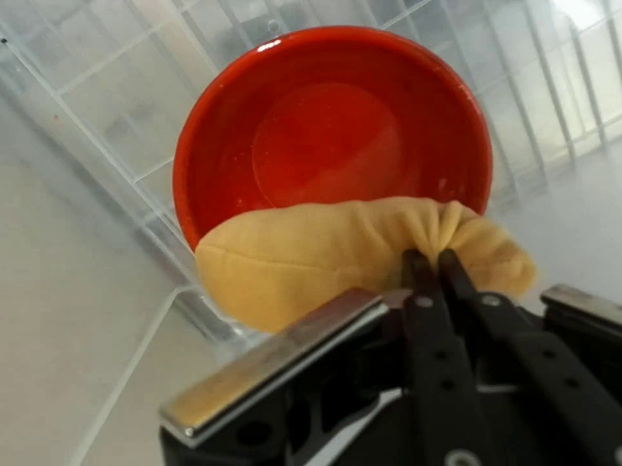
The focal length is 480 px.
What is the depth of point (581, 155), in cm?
30.6
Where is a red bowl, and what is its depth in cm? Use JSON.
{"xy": [338, 118], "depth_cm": 26.9}
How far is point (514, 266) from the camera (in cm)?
15.9
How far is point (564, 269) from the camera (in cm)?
33.5
